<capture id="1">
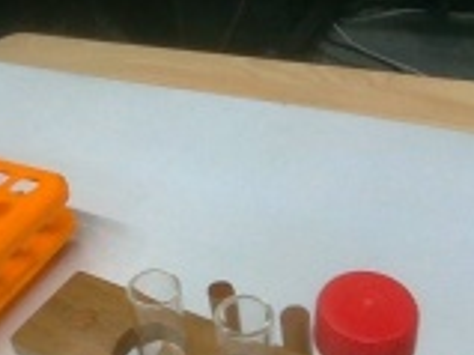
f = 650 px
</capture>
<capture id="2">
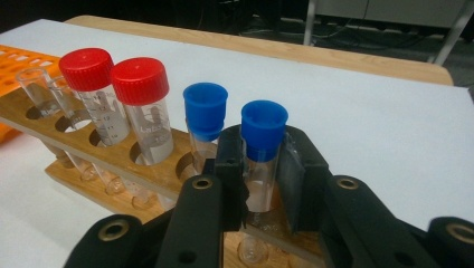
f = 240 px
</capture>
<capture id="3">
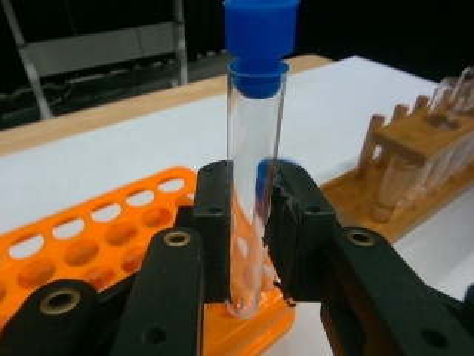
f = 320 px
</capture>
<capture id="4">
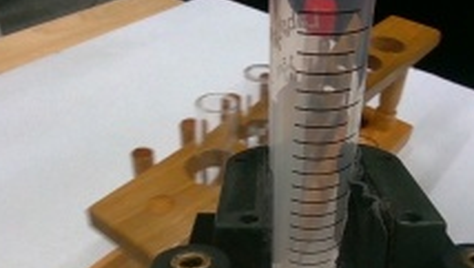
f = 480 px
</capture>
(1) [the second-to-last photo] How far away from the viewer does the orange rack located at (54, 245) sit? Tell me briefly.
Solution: Close to 16.7 centimeters.
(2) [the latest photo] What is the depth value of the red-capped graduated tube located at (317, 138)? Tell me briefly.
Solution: I'd estimate 7.6 centimeters.
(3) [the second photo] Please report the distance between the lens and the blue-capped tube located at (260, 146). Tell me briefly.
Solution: It's 7.6 centimeters away.
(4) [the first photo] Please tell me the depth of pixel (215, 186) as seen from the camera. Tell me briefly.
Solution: Roughly 39.8 centimeters from the viewpoint.
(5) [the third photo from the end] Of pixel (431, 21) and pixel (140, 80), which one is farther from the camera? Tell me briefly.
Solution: Pixel (431, 21) sits farther back.
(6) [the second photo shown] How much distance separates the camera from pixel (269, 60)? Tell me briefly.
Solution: Estimated at 35.8 centimeters.
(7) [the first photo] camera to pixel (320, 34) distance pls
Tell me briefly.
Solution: I'd say 197.9 centimeters.
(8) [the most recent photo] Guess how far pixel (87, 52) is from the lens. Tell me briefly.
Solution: 43.6 centimeters.
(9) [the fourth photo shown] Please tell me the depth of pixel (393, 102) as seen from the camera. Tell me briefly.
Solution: 32.5 centimeters.
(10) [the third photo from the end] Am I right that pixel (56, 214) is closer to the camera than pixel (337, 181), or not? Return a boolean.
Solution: false
